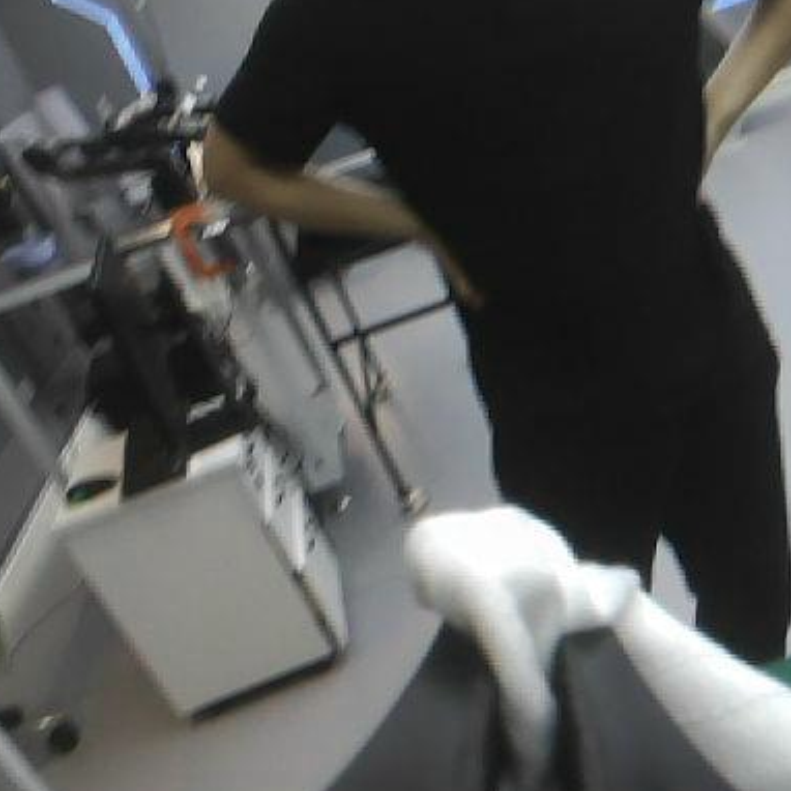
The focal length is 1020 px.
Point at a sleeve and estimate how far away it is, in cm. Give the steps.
Pixel: (278, 108)
Edges: (252, 47), (338, 91)
Apparent span = √((338 − 252)² + (91 − 47)²) = 97 px
True span ≈ 9.4 cm
Depth = focal length × true span ÷ apparent span = 1020 × 9.4 ÷ 97 = 98.8 cm
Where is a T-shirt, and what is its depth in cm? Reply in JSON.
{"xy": [522, 94], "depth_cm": 92.1}
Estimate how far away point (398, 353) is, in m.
4.344
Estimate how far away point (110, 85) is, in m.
5.018
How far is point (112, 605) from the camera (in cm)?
229.3
